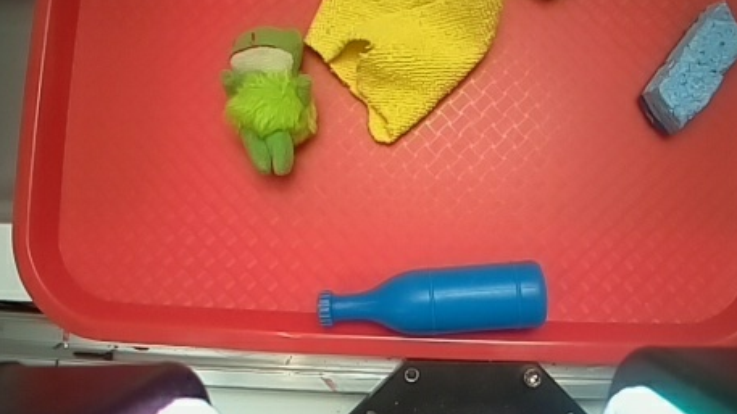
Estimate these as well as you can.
Looking at the blue sponge @ (694, 66), how wide is it? (Unit: cm) Return JSON.
=> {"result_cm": 3.1}
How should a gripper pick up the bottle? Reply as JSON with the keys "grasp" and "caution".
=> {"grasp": "close the fingers across the narrow width of the body", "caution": "it is lying on its side and may roll"}
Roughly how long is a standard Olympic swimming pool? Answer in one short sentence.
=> An Olympic swimming pool is 50 metres long.
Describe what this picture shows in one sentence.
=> A red tray seen from above holds a green plush toy, a yellow cloth, a blue bottle and a light blue block, with parts of a gripper at the bottom edge.
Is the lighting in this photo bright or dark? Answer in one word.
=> Bright
What would a ruler say the blue sponge @ (694, 66) is, lengthwise? (Unit: cm) Return JSON.
=> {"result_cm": 7.0}
